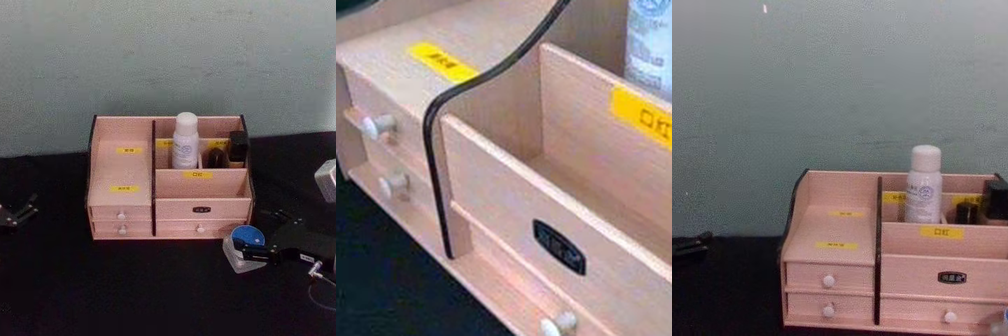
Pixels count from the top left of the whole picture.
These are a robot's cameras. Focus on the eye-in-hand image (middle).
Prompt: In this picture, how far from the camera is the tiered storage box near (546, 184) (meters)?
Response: 0.234 m

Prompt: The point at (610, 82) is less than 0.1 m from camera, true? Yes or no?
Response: no

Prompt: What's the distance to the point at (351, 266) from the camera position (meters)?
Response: 0.339 m

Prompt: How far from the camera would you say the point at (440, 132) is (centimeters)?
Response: 28.2 cm

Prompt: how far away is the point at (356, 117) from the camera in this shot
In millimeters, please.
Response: 369 mm

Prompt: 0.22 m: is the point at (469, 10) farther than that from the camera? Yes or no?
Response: yes

